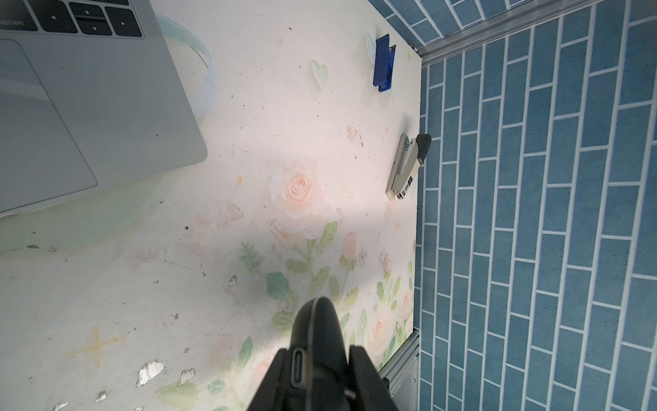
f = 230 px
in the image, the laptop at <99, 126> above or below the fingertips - Above
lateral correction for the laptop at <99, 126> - Left
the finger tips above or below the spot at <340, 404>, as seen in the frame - Above
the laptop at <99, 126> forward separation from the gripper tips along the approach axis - 11.8cm
